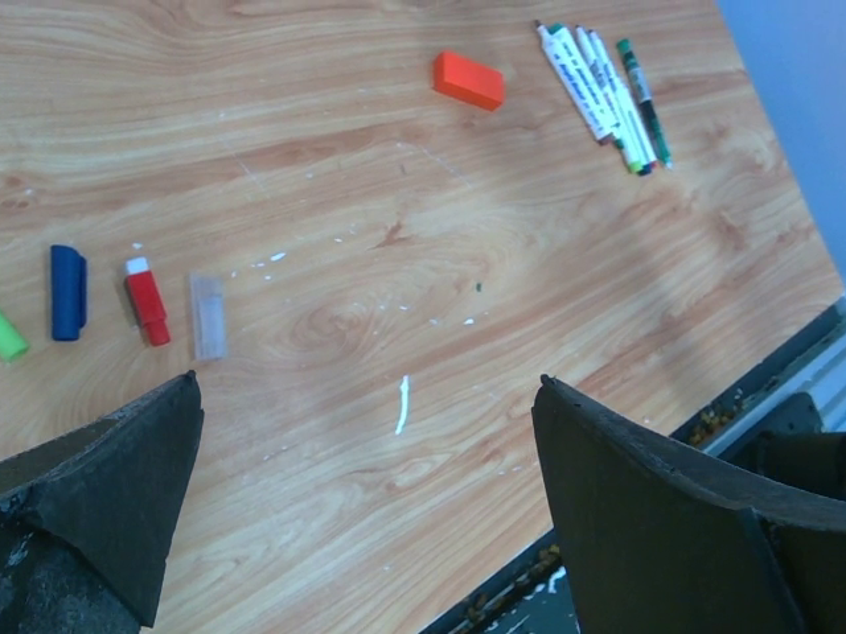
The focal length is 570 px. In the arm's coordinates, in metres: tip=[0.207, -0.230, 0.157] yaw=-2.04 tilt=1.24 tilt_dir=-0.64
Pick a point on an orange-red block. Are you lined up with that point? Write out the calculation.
Orange-red block: at (467, 79)
Going straight down, the gripper lands at: (231, 439)
Offset right in the picture: about 0.132 m
Offset up in the picture: about 0.244 m
Picture right, in the arm's axes = (cos(yaw), sin(yaw)) = (cos(-2.04), sin(-2.04)) = (-0.452, -0.892)
Picture up, in the arm's axes = (-sin(yaw), cos(yaw)) = (0.892, -0.452)
Move = offset right * picture right + offset up * picture up = 0.132 * (-0.452, -0.892) + 0.244 * (0.892, -0.452) = (0.158, -0.228) m
New position = tip + move = (0.207, -0.230) + (0.158, -0.228) = (0.365, -0.458) m
Length of the move = sqrt(0.158^2 + (-0.228)^2) = 0.277 m
Lined up (within 0.02 m)? 0.277 >= 0.02, so no
